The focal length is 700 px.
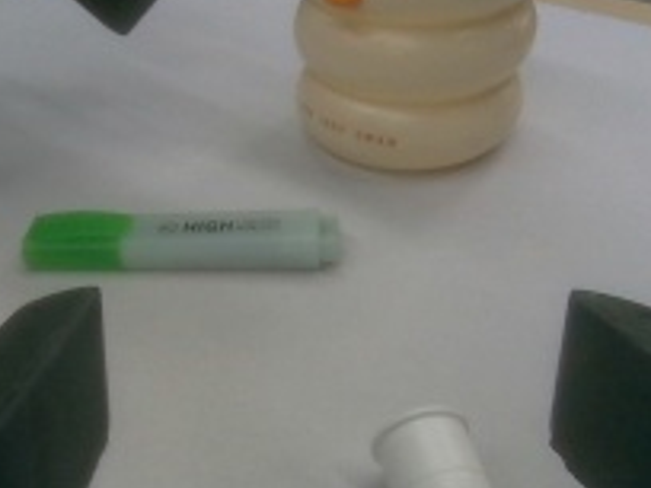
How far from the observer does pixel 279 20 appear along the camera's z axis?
45.7cm

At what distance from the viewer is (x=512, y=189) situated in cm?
30.5

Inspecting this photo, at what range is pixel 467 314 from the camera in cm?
24.6

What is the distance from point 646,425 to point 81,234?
221mm

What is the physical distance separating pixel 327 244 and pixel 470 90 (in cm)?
9.0

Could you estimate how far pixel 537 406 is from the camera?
21.5 cm

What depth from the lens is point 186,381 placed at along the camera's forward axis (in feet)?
0.721

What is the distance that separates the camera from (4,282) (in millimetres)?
257

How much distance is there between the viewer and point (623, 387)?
0.287 ft

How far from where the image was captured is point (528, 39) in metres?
0.294

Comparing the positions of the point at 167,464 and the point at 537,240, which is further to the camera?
the point at 537,240

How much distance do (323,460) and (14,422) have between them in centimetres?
14.4

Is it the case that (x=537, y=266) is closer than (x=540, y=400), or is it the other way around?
(x=540, y=400)

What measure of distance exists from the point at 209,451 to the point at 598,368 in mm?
135

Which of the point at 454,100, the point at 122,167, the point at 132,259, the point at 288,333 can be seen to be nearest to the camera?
the point at 288,333

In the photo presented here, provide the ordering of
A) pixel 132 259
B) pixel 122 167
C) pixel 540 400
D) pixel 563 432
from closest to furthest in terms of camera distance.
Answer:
1. pixel 563 432
2. pixel 540 400
3. pixel 132 259
4. pixel 122 167

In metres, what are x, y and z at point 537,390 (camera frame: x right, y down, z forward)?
(0.065, 0.046, 0.219)

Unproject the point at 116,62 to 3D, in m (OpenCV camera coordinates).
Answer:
(-0.125, -0.108, 0.412)

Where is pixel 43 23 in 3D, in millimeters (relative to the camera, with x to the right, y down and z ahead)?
(-191, -148, 460)

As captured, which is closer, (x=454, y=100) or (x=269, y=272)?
(x=269, y=272)

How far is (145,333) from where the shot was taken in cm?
23.6

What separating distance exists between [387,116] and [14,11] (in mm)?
326

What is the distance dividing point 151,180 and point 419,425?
186 mm
